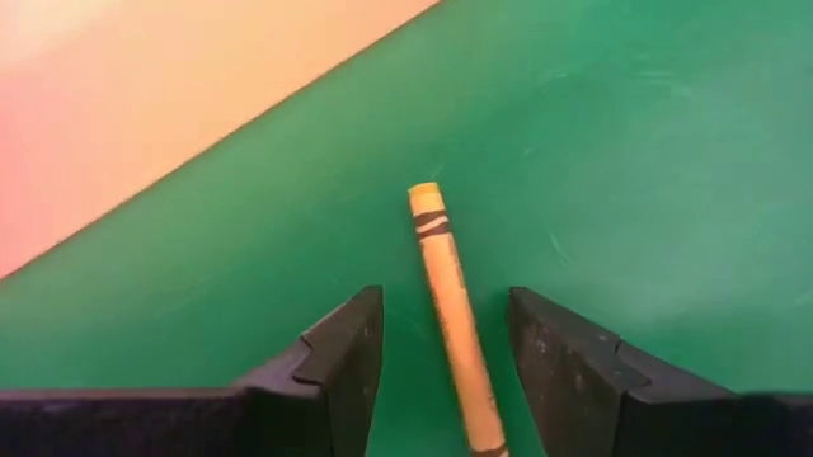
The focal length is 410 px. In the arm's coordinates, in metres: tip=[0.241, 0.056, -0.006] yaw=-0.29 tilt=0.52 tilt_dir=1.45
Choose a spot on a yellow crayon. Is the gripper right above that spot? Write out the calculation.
Yellow crayon: pixel (451, 305)
Where the gripper would land: (448, 303)
Offset right in the image ~ 0.001 m
Offset up in the image ~ 0.000 m
Image right, in the arm's axes = (cos(yaw), sin(yaw)) = (cos(-0.29), sin(-0.29)) = (0.958, -0.286)
Image up, in the arm's axes = (-sin(yaw), cos(yaw)) = (0.286, 0.958)
Move = offset right * image right + offset up * image up = 0.001 * (0.958, -0.286) + 0.000 * (0.286, 0.958) = (0.001, 0.000) m
Goal = tip + move = (0.241, 0.056) + (0.001, 0.000) = (0.242, 0.056) m
Distance to move = sqrt(0.001**2 + 0.000**2) = 0.001 m
Lined up (within 0.02 m)? 0.001 < 0.02, so yes
